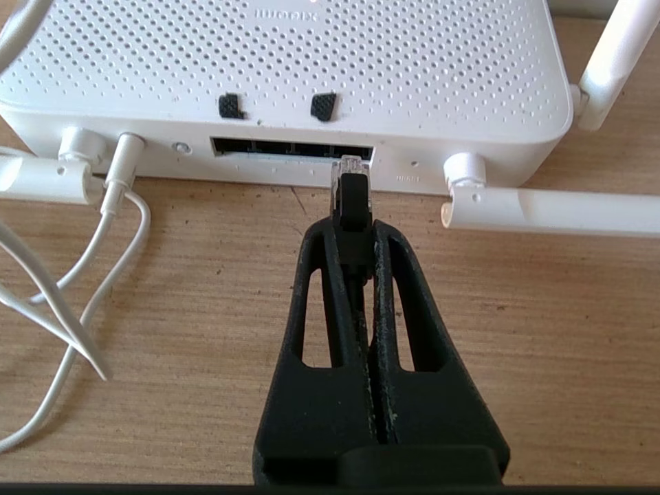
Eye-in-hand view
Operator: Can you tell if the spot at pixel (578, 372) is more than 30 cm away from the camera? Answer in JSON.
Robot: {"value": false}
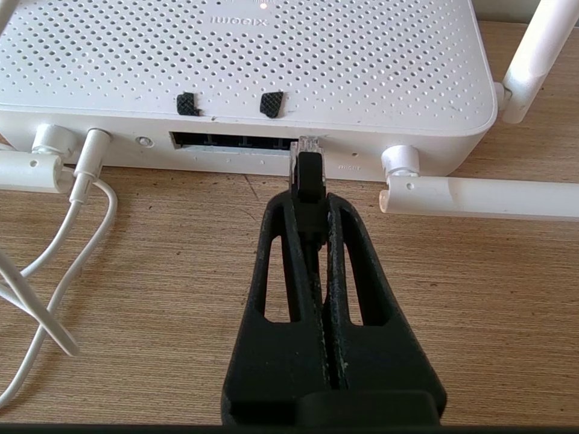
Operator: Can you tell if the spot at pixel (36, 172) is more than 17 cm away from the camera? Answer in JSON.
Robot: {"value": false}
